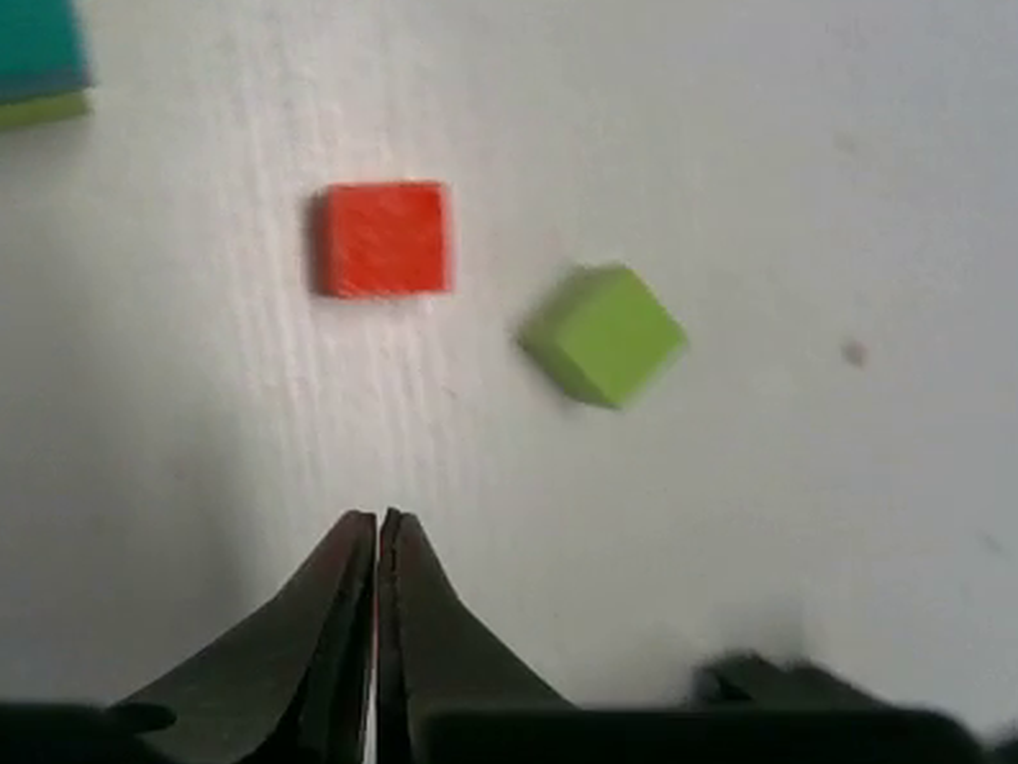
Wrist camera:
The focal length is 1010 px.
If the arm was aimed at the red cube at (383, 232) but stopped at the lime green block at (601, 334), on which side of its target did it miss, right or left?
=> right
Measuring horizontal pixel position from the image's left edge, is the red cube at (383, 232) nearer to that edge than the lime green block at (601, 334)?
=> yes
